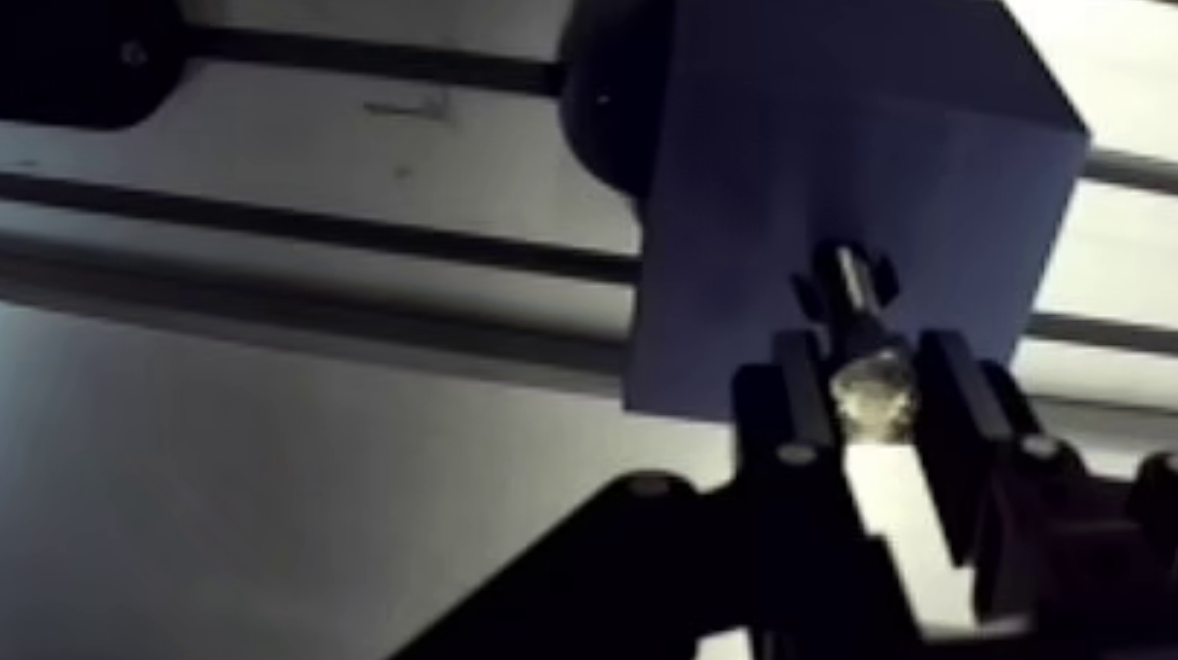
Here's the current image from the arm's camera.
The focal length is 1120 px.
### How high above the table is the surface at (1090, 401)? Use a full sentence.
The surface at (1090, 401) is 0.0cm above the table.

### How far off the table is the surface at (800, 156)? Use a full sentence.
Measured up from the table, the surface at (800, 156) is at 7.2cm.

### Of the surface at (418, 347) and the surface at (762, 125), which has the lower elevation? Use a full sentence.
The one that's lower is the surface at (418, 347).

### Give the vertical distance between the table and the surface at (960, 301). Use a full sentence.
The surface at (960, 301) is 7.2cm above the table.

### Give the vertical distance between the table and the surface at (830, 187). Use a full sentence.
Measured up from the table, the surface at (830, 187) is at 7.2cm.

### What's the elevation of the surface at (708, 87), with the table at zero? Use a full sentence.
Relative to the table, the height of the surface at (708, 87) is 7.3cm.

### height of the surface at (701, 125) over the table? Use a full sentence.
Measured up from the table, the surface at (701, 125) is at 7.3cm.

